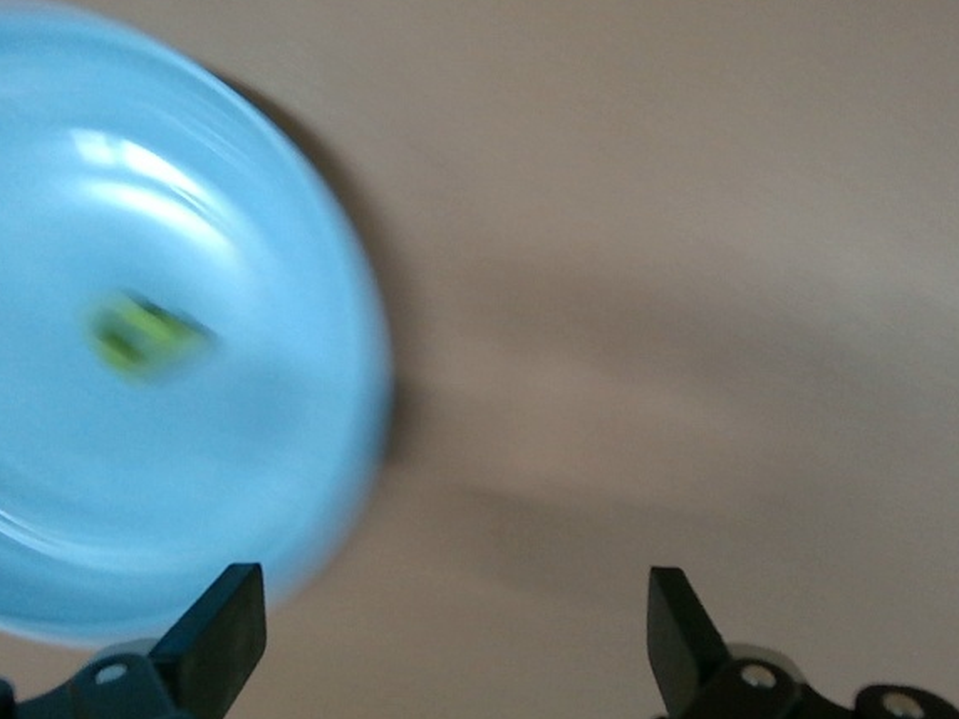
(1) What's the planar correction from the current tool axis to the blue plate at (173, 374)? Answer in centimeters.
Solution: 9.6 cm left and 5.2 cm up should do it.
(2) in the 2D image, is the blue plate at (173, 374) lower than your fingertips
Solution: No.
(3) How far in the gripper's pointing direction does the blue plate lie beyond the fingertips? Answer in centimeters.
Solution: The blue plate is 5.2 cm ahead.
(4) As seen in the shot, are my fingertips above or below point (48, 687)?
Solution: The fingertips appear above point (48, 687) in the shot.
